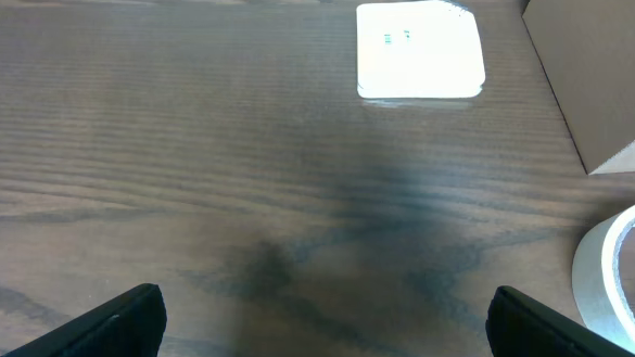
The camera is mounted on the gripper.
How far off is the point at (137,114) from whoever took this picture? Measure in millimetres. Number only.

241

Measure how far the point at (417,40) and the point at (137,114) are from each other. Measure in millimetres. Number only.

198

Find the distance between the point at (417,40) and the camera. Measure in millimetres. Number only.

241

